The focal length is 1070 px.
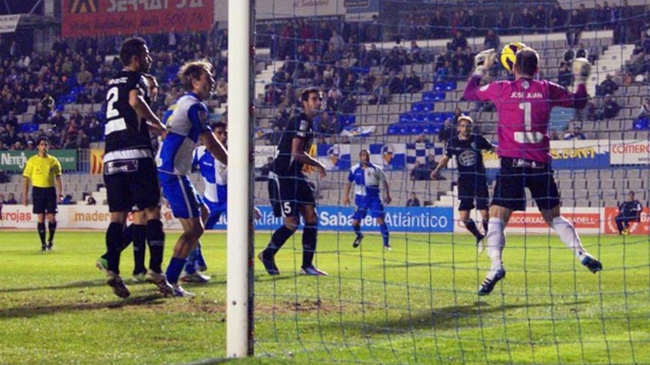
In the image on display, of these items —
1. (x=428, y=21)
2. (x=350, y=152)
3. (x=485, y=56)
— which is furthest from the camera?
(x=428, y=21)

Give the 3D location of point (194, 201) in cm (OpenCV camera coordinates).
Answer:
(-121, 18, 994)

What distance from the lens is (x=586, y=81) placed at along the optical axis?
969 centimetres

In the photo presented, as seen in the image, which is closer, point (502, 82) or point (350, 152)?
point (502, 82)

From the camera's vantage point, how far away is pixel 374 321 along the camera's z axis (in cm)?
799

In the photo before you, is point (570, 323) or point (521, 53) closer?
point (570, 323)

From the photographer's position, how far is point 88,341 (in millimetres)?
6969

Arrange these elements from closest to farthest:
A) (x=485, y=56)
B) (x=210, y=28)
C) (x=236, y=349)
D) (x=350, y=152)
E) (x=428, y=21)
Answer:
1. (x=236, y=349)
2. (x=485, y=56)
3. (x=350, y=152)
4. (x=428, y=21)
5. (x=210, y=28)

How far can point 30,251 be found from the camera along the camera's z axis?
62.1 ft

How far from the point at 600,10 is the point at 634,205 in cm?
465

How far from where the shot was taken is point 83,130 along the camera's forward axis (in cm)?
3825

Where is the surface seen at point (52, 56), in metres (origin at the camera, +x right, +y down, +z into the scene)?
(-11.21, -5.20, 44.23)

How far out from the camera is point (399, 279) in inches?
461

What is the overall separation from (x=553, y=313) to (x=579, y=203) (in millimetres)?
20759

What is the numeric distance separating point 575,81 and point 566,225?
4.60 ft

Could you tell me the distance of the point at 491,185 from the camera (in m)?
20.8

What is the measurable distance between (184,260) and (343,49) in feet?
12.2

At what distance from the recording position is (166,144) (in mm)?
9944

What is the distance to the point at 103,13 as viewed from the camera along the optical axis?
44758 millimetres

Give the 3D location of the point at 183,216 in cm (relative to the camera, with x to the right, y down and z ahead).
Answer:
(-130, 31, 987)

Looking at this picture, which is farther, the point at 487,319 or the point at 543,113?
the point at 543,113

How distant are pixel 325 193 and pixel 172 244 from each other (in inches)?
361

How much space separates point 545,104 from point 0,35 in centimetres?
4065
